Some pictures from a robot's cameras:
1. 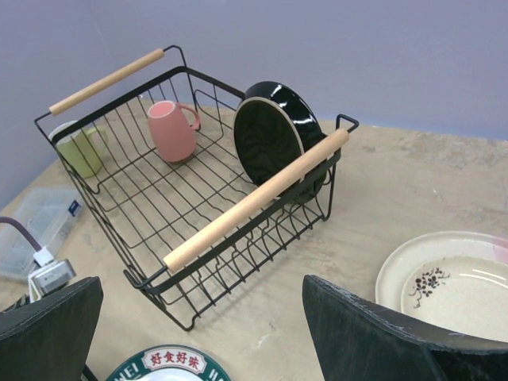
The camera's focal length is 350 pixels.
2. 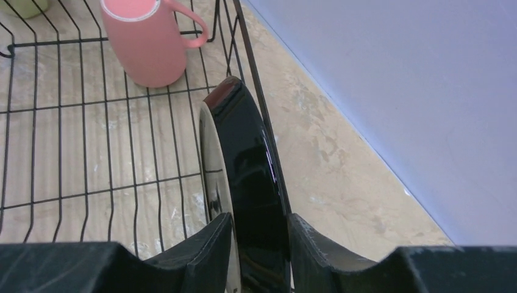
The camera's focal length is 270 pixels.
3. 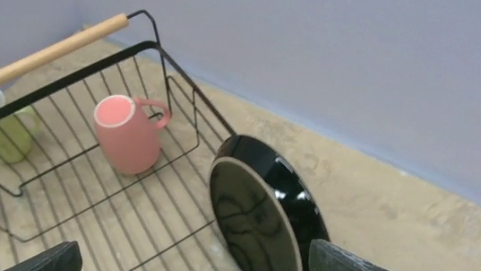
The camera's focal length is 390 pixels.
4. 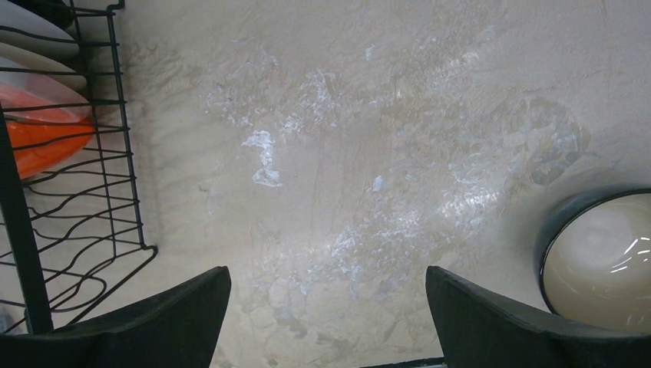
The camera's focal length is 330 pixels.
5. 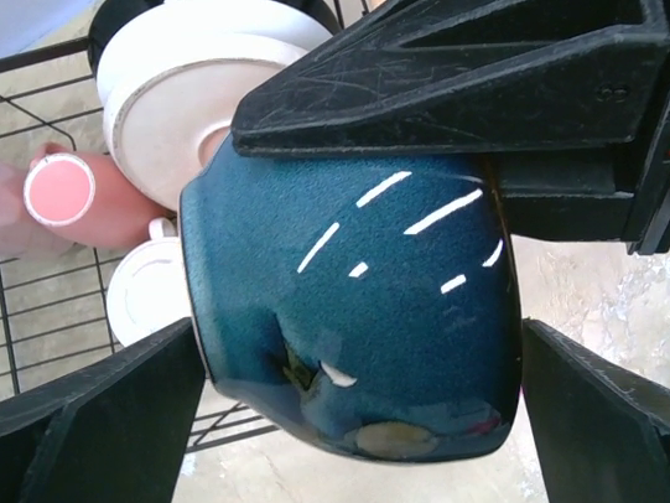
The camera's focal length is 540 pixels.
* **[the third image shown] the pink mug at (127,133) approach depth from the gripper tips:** 12.4 inches.
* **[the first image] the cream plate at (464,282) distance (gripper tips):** 16.3 inches.
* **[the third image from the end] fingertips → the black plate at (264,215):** 9.7 inches.
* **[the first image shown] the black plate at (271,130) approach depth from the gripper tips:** 14.0 inches.
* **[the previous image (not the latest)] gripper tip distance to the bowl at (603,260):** 11.0 inches.
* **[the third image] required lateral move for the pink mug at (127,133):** Left.
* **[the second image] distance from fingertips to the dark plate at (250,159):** 1.4 inches.
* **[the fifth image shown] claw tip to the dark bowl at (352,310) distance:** 1.7 inches.
